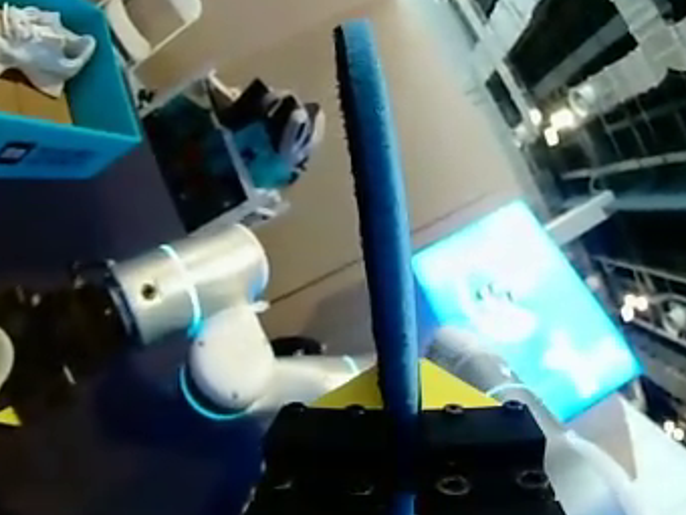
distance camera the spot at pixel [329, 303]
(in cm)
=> Approximately 237.5 cm.
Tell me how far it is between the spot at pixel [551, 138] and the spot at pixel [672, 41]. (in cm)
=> Approximately 374.8 cm.
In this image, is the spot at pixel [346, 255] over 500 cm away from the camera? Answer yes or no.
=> No.
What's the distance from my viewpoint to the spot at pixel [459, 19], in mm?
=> Approximately 6379 mm.
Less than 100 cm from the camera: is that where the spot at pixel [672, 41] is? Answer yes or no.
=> No.
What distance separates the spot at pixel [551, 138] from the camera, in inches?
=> Approximately 244.8 in.
